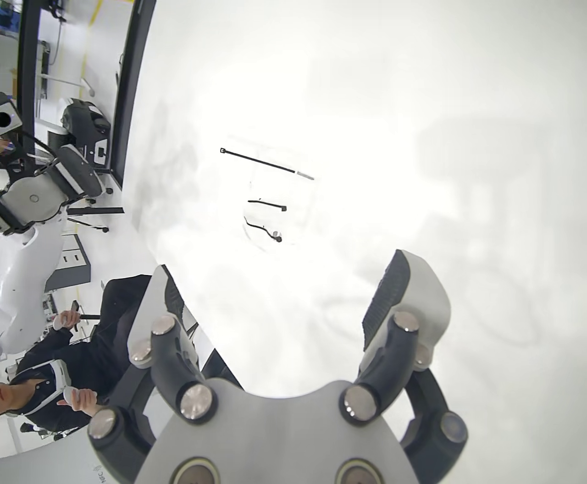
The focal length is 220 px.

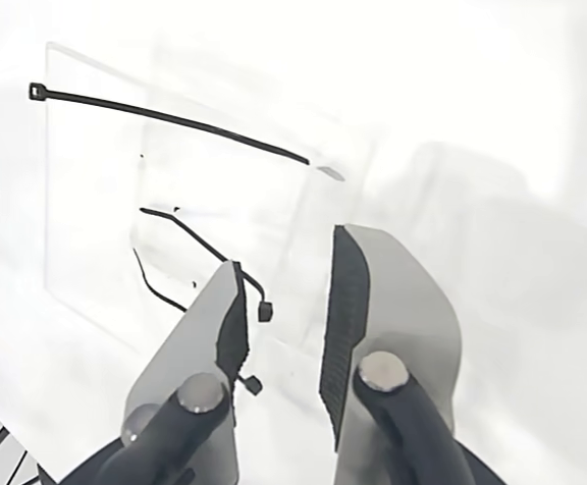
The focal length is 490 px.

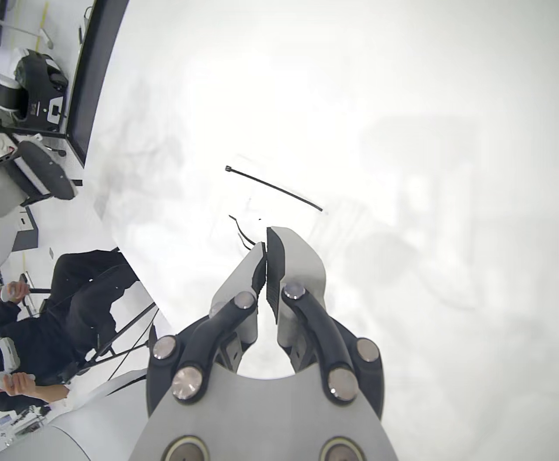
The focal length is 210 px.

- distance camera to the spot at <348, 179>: 7 in.
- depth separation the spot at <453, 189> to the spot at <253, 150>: 3 in.
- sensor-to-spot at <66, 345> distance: 36 in.
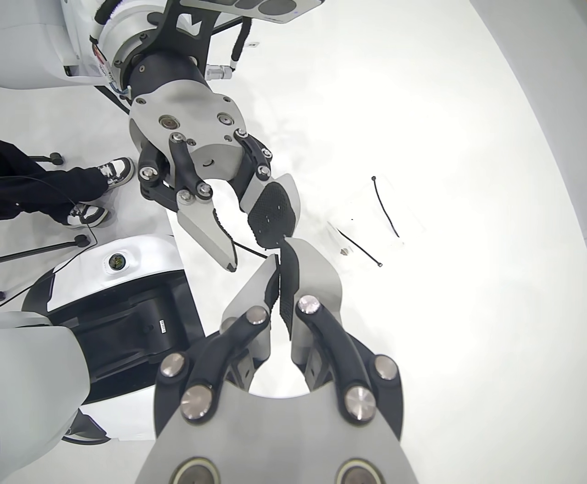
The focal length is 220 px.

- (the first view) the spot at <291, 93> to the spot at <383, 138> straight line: 4 in.
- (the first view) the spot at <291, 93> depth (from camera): 8 in.
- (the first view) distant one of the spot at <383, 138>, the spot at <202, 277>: The spot at <202, 277>.
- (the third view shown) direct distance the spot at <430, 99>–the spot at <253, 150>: 6 in.
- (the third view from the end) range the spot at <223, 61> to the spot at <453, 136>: 3 in.
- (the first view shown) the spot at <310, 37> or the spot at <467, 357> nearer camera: The spot at <467, 357>.
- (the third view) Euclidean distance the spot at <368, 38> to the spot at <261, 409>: 9 in.
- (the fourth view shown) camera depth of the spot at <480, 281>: 12 in.
